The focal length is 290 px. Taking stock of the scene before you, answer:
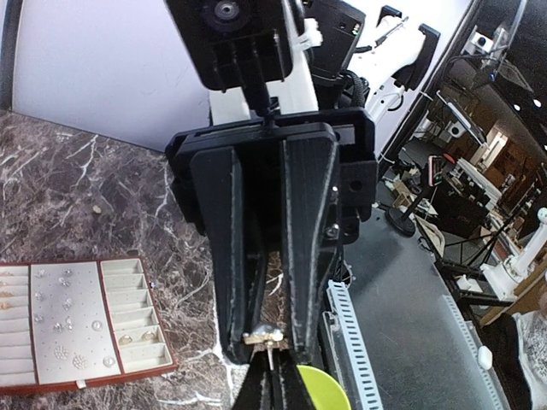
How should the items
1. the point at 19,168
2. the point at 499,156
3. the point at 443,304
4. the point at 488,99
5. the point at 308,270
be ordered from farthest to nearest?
the point at 499,156
the point at 488,99
the point at 443,304
the point at 19,168
the point at 308,270

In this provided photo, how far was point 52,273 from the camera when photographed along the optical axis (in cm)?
27.7

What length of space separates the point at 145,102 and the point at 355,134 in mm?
600

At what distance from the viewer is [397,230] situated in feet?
2.601

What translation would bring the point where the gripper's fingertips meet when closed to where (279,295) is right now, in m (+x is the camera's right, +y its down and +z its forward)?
(0.019, 0.083, 0.348)

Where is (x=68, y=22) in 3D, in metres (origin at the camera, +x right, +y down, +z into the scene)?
(-0.436, -0.406, 0.455)

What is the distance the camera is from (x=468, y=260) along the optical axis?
2702 millimetres

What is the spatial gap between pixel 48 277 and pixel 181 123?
46.6 centimetres

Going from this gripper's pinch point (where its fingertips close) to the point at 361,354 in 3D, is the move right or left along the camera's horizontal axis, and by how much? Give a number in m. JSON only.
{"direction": "right", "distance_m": 0.147}

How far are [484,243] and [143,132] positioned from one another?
13.195 ft

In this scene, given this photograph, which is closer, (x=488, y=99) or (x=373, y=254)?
(x=373, y=254)

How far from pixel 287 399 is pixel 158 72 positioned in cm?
65.2

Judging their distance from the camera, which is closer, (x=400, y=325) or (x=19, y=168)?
(x=19, y=168)

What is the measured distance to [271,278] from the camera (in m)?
0.460

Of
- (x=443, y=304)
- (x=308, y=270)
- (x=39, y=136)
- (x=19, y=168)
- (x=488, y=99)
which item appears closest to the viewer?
(x=308, y=270)

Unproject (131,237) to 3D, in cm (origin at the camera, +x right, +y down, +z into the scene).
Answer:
(-20.0, 4.7, 40.3)

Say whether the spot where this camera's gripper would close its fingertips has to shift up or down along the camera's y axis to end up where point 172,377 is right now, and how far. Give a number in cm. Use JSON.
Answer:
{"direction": "down", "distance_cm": 13.6}

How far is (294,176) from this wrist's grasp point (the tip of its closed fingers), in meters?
0.066

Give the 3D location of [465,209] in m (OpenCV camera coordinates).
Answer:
(2.399, 0.039, 2.978)

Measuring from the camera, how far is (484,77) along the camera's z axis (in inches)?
19.38

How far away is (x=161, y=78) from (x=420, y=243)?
82.3cm

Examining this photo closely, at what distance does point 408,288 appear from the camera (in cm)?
59.2

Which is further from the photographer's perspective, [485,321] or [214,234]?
[485,321]

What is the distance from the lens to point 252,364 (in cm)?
7.9

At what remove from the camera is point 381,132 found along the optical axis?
2.292 ft

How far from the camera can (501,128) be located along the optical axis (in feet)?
12.565

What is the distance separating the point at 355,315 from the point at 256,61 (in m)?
0.467
